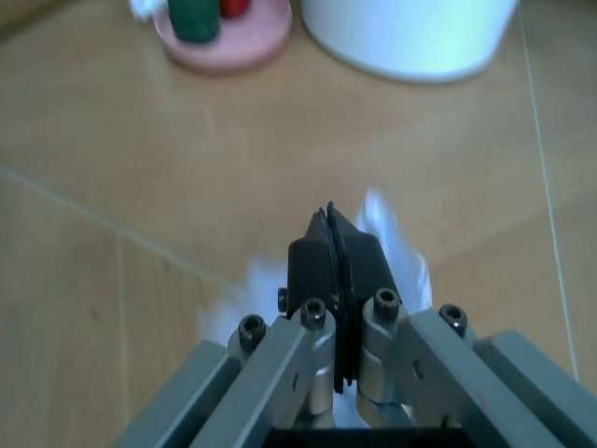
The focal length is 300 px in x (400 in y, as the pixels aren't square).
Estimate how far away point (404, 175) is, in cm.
34.7
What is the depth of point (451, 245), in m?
0.298
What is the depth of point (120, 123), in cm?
38.7
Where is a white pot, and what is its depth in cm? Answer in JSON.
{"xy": [422, 41], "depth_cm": 41.2}
